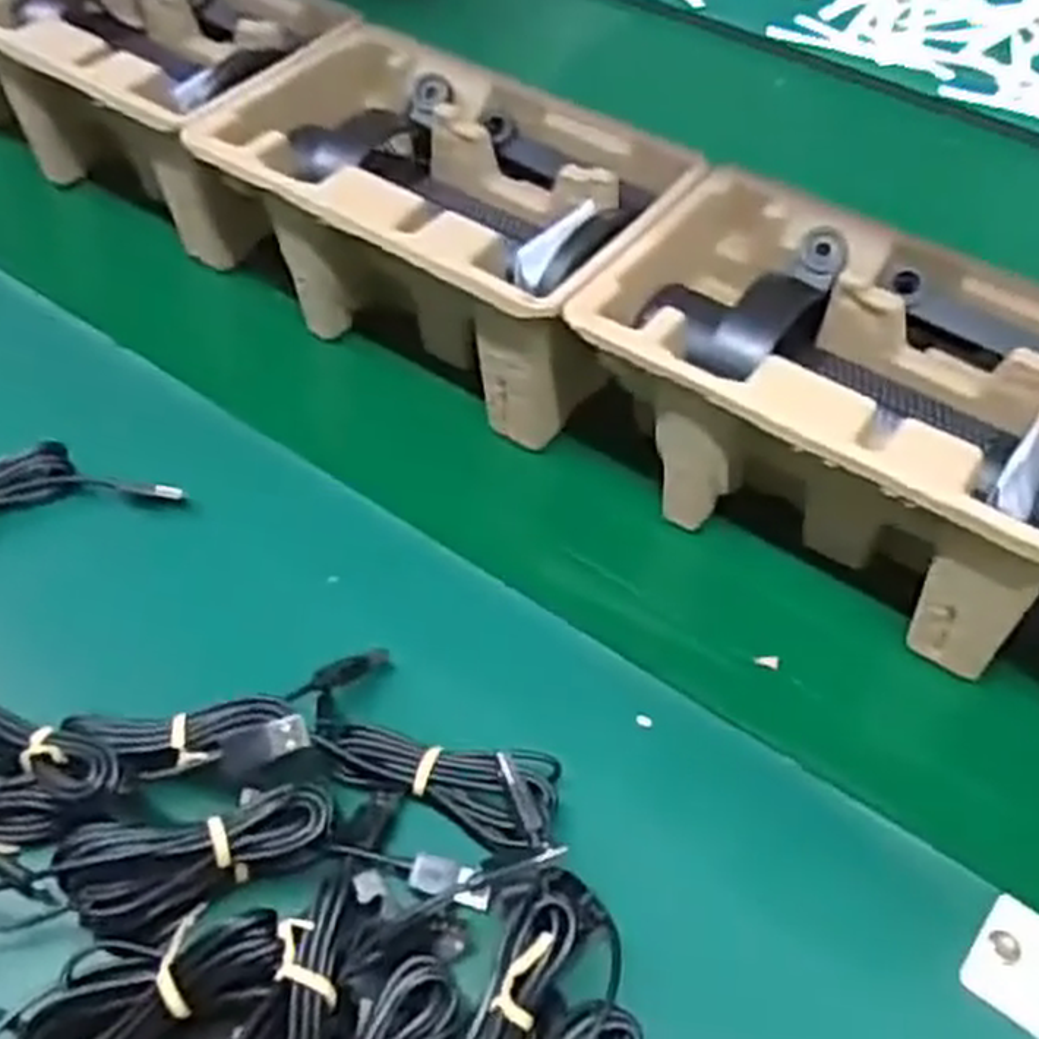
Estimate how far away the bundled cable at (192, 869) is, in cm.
39.8
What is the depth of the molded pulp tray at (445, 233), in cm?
58.8
